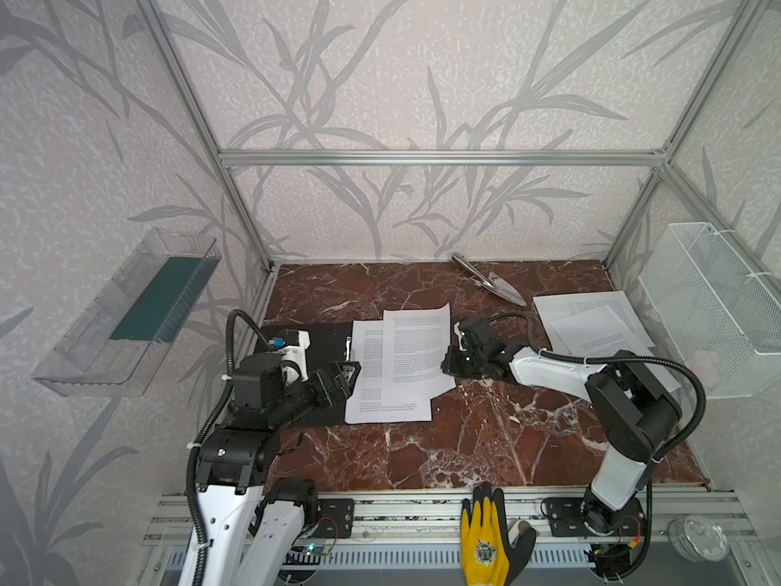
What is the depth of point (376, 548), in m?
0.73
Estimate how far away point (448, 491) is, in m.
0.81
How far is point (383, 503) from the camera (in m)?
0.79
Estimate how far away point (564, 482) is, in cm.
80.7
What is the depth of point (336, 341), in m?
0.99
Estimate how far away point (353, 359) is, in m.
0.98
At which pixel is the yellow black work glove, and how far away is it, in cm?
(489, 556), 69.5 cm
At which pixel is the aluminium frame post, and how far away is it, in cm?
(257, 242), 117.4 cm
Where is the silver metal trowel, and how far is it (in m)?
(491, 281), 1.177 m
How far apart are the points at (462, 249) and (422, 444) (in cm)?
65.8
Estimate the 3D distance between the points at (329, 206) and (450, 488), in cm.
83.9
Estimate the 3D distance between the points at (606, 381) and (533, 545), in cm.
42.2
